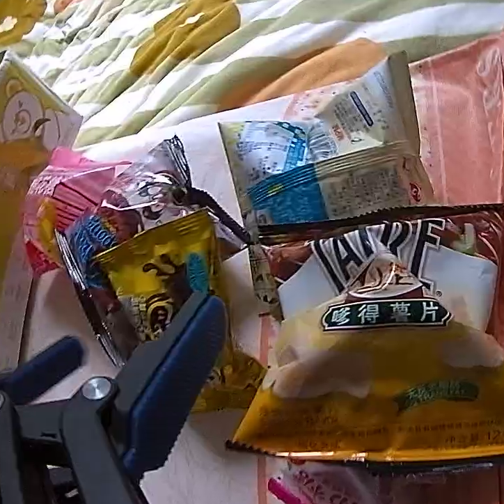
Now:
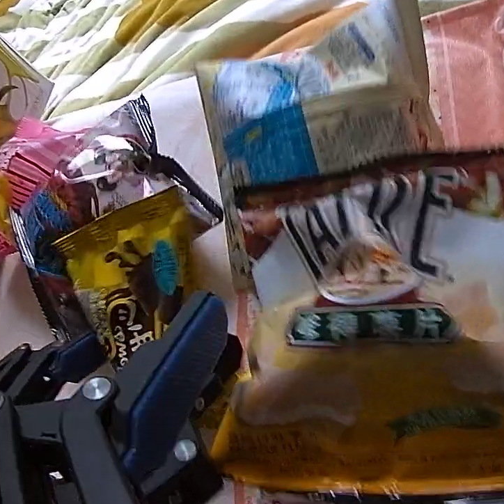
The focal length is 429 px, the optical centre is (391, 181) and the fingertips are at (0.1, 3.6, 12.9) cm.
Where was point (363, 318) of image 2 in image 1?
[383, 307]
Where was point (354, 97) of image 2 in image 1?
[357, 158]
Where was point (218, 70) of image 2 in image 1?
[240, 130]
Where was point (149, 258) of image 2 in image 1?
[183, 268]
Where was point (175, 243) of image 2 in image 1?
[205, 256]
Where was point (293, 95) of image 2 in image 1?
[306, 155]
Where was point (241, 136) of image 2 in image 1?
[264, 189]
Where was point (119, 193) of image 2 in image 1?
[161, 220]
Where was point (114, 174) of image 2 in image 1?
[157, 204]
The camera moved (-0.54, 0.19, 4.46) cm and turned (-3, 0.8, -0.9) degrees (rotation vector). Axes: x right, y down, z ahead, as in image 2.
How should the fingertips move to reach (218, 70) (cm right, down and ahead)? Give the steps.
Same point in image 1: (240, 130)
Lens distortion: too large to triangulate
Depth ≈ 18.9 cm
Right of the camera ≈ -8.3 cm
Down from the camera ≈ -5.3 cm
From the fingertips = (right, down, depth) - fingertips = (-8.3, -5.3, 18.9) - (0.1, 3.6, 12.9) = (-8.4, -8.9, 6.0) cm
Is that point where the fingertips would close? no
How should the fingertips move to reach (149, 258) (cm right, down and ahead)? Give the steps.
Same point in image 1: (183, 268)
Lens distortion: too large to triangulate
Depth ≈ 15.8 cm
Right of the camera ≈ -10.2 cm
Down from the camera ≈ 3.2 cm
From the fingertips = (right, down, depth) - fingertips = (-10.2, 3.2, 15.8) - (0.1, 3.6, 12.9) = (-10.3, -0.4, 2.9) cm
Is that point where the fingertips would close? no
